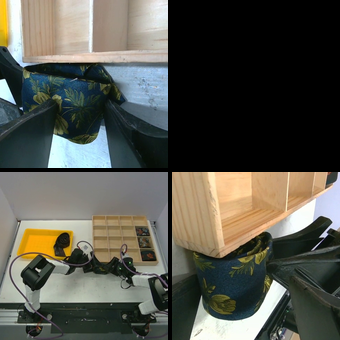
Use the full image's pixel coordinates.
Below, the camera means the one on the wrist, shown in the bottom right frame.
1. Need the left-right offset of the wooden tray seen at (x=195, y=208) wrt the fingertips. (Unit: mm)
Left: 27 mm.
